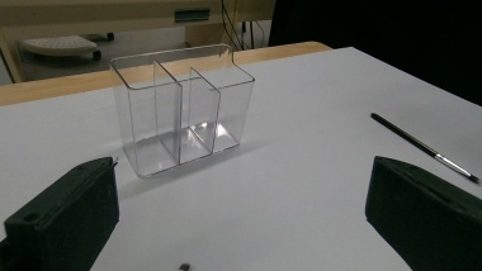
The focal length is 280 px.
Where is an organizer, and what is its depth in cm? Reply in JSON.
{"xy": [184, 88], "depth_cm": 23.2}
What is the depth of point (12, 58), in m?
1.193
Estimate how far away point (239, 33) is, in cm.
182.8
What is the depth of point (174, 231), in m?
0.234
